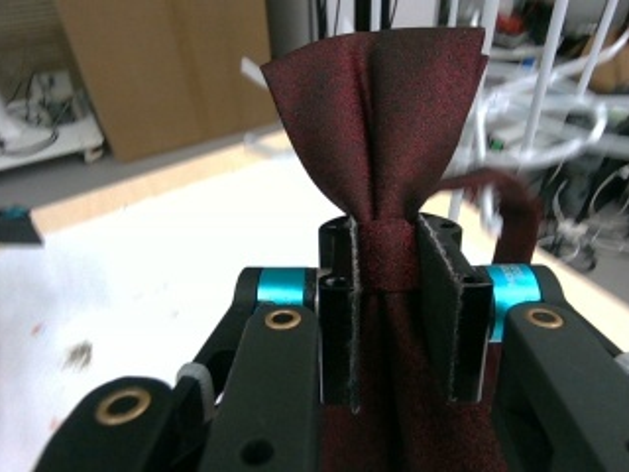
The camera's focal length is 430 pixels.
> Could you check if the spot at pixel <600, 75> is closer to the camera than 3.1 meters?
Yes.
> Tell me whether the spot at pixel <411, 250> is closer to the camera than the spot at pixel <12, 50>.
Yes.
> Which is closest to the camera between the spot at pixel <6, 130> and the spot at pixel <79, 48>?
The spot at pixel <79, 48>.
